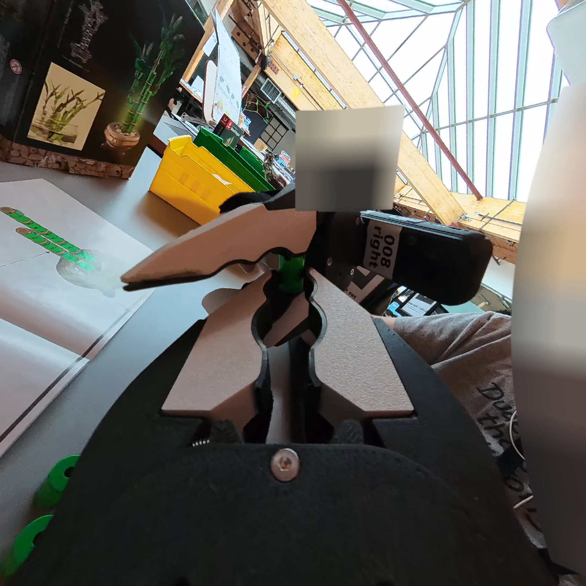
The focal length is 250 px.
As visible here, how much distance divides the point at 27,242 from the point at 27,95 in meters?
0.160

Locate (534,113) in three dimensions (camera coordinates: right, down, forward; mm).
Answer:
(4274, -3180, 4345)

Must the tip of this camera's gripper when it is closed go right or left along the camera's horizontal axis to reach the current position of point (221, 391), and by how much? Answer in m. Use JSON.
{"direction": "left", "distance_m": 0.019}

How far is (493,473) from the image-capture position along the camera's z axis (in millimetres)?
52

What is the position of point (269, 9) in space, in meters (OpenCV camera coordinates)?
(-0.444, -5.244, 4.555)

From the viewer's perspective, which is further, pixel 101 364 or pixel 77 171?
pixel 77 171

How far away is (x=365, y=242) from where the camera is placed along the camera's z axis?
19.4 centimetres

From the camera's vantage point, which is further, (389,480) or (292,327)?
(292,327)

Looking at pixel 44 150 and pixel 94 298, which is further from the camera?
pixel 44 150

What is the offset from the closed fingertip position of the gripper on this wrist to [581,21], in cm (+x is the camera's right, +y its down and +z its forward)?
(166.0, -154.6, 126.2)

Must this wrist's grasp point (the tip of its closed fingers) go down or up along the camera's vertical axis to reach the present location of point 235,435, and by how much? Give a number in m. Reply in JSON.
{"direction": "down", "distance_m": 0.048}

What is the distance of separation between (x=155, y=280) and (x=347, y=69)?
22.135 feet

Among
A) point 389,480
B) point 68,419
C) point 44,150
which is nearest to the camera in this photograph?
point 389,480

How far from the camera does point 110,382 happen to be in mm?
192

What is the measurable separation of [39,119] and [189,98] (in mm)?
4555

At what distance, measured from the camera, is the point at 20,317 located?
178mm

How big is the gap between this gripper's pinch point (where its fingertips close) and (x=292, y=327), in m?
0.037

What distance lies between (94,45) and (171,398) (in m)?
0.399

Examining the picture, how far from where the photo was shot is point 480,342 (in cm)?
35.2

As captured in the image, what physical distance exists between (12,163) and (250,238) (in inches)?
14.50

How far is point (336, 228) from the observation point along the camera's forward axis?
160 mm

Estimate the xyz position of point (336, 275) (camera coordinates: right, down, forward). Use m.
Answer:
(0.032, -0.013, 0.180)

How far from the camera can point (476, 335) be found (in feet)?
1.165

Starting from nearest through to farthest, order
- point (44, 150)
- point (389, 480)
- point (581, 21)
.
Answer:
point (389, 480) < point (44, 150) < point (581, 21)

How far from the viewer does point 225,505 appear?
45 millimetres

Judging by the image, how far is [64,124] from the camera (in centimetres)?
29.4

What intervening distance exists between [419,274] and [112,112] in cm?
43.6
